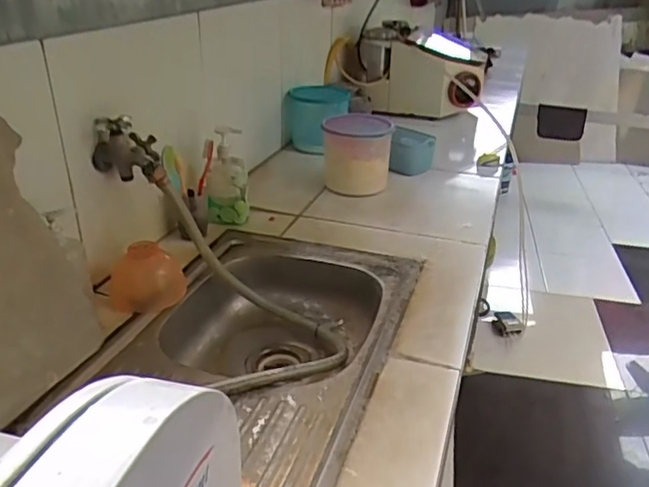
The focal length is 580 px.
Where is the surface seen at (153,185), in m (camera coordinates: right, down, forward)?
(-0.283, -0.096, 0.989)

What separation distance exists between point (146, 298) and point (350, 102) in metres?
0.988

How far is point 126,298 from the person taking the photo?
0.962 m

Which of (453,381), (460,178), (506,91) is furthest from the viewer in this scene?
(506,91)

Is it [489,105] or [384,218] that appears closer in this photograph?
[384,218]

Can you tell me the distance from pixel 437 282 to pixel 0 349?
0.663 m

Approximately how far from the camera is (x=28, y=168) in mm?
900

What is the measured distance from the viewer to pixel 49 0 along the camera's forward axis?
0.842m

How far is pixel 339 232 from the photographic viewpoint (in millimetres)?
1189

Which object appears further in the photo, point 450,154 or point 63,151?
point 450,154

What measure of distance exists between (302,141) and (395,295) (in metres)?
0.842

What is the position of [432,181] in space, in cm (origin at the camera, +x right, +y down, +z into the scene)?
(25.4, -14.7, 136.0)

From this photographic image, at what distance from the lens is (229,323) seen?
1077mm

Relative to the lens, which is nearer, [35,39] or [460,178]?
[35,39]

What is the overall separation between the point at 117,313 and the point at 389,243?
509 millimetres

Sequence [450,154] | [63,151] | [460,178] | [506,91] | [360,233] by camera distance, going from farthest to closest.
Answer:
[506,91] → [450,154] → [460,178] → [360,233] → [63,151]

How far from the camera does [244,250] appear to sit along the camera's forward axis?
3.760 ft

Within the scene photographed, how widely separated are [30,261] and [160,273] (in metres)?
0.236

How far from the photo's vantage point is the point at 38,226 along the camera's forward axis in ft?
2.532

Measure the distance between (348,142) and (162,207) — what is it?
428 mm

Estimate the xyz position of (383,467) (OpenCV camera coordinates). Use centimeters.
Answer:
(6.8, 25.6, 66.5)

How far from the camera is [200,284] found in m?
1.053

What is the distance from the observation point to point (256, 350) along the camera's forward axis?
41.44 inches
